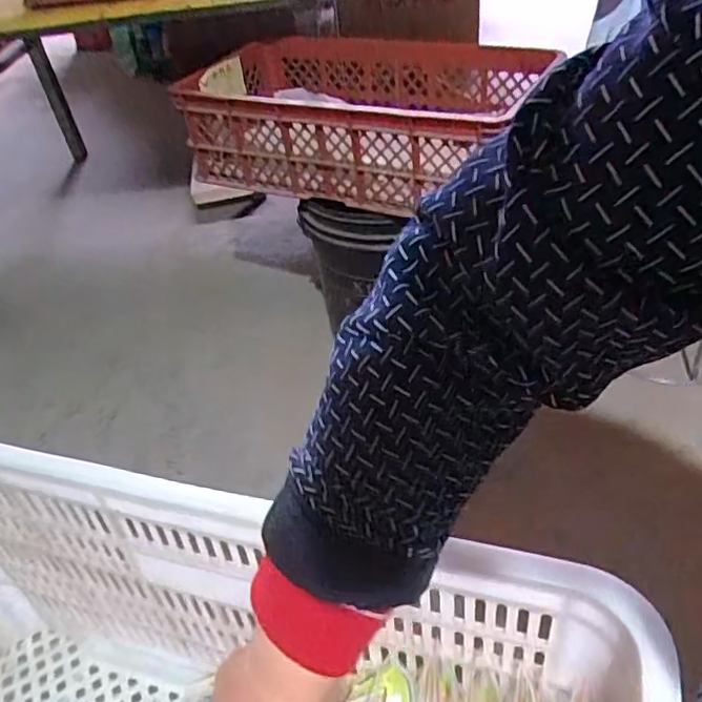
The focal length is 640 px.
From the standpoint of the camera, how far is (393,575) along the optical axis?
1.059 ft

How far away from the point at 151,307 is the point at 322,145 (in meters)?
0.72

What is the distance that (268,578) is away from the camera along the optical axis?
34.2cm

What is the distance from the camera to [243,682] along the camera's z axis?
1.184 feet

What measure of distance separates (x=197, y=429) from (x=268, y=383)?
24.4cm

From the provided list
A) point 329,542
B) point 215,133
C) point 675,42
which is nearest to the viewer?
point 675,42

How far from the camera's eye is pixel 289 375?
1.57 metres

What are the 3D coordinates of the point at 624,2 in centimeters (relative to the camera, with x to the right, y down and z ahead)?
(42.1, -53.5, 98.2)

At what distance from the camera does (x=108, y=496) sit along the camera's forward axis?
0.44 metres

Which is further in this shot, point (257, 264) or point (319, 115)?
point (257, 264)

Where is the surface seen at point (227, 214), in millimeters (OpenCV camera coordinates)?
(-390, -430, 2020)

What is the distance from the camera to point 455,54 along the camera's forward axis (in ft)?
3.65

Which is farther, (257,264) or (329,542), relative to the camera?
(257,264)

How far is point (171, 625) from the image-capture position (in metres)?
0.55

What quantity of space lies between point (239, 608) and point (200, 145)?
92.2 centimetres

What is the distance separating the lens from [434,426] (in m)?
0.30

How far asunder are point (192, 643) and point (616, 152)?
1.738ft

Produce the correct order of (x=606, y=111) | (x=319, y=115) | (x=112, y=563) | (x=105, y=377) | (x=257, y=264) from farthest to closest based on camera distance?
1. (x=257, y=264)
2. (x=105, y=377)
3. (x=319, y=115)
4. (x=112, y=563)
5. (x=606, y=111)

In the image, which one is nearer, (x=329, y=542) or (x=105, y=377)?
(x=329, y=542)

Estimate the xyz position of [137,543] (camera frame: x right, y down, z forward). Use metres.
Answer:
(-0.161, 0.145, 0.480)

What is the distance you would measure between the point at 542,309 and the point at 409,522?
12.9cm

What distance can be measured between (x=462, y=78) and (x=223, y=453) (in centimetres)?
86.6

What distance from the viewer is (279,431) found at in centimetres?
140.7
